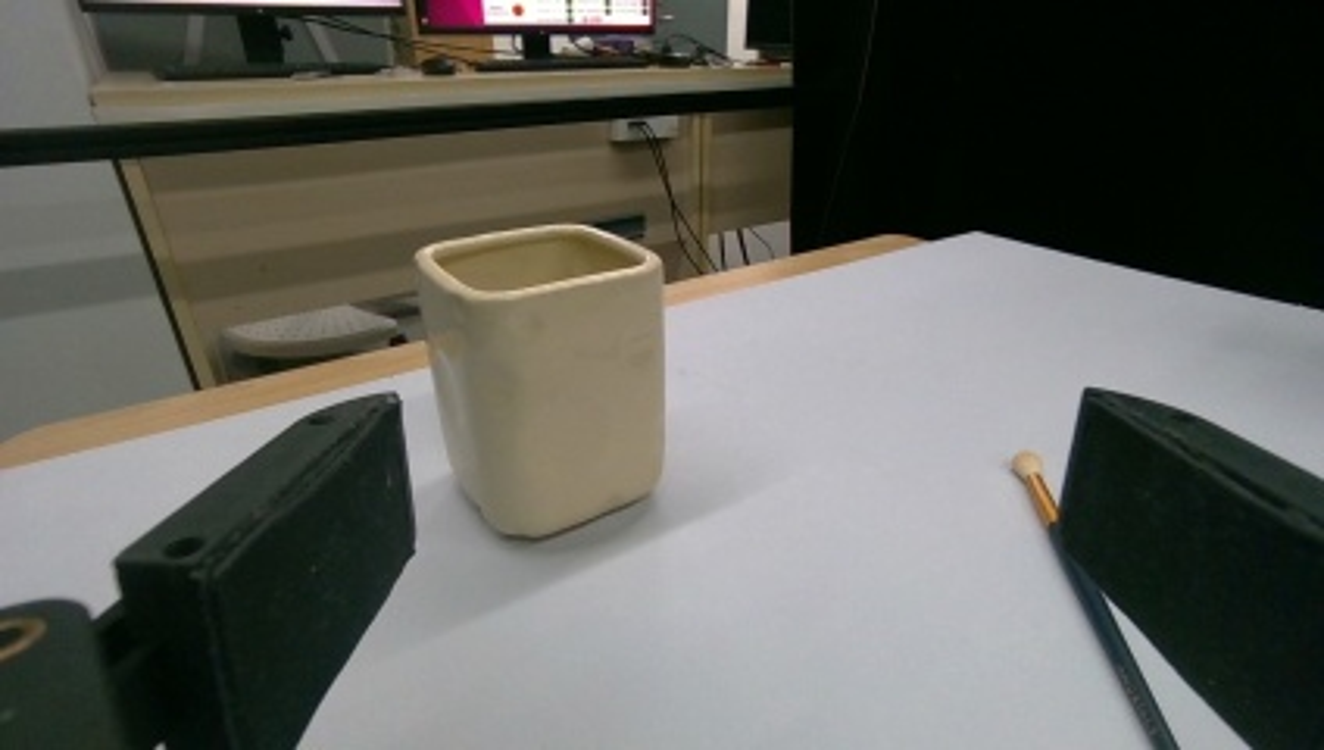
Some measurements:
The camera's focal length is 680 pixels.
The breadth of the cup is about 3.6 in.
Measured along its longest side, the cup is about 5.1 in.
